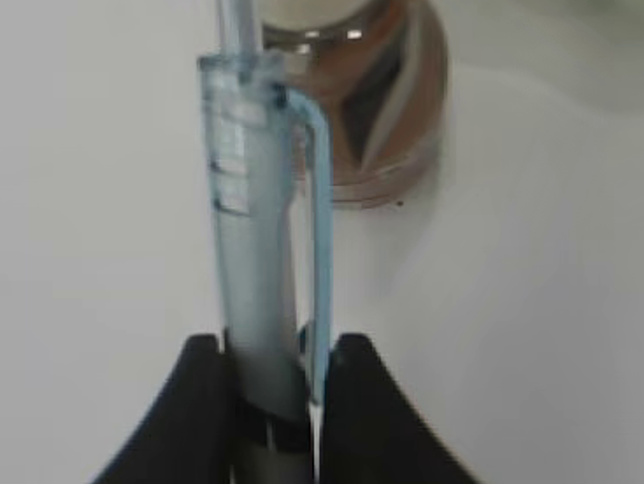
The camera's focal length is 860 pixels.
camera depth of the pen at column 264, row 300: 0.11 m
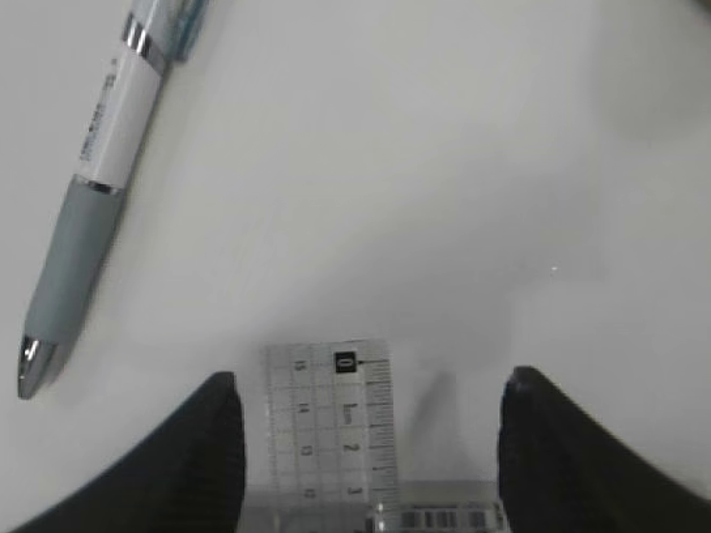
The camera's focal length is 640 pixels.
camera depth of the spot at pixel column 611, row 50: 0.16 m
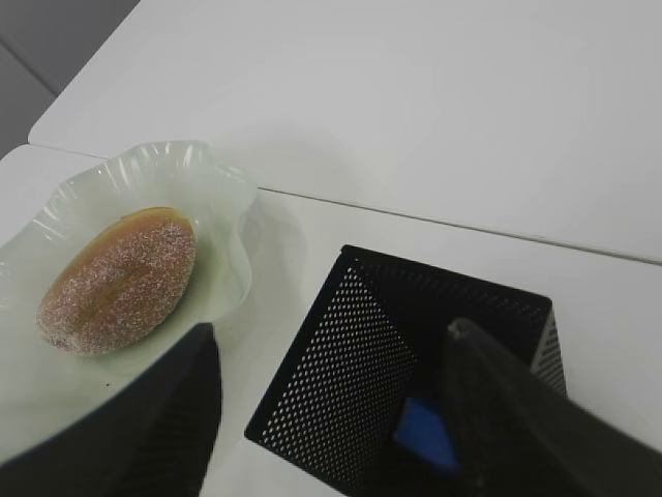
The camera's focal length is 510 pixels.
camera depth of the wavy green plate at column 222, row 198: 0.34 m
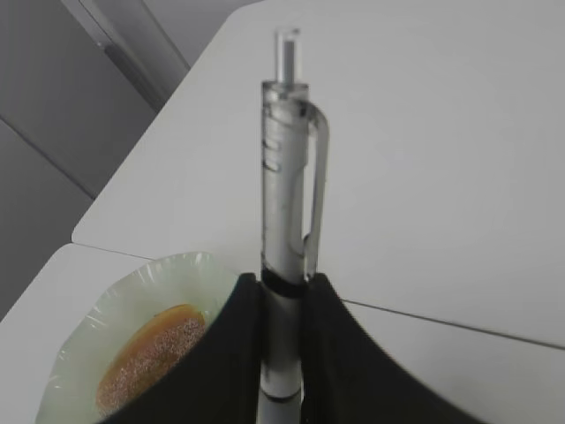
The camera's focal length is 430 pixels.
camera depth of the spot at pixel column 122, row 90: 1.27 m
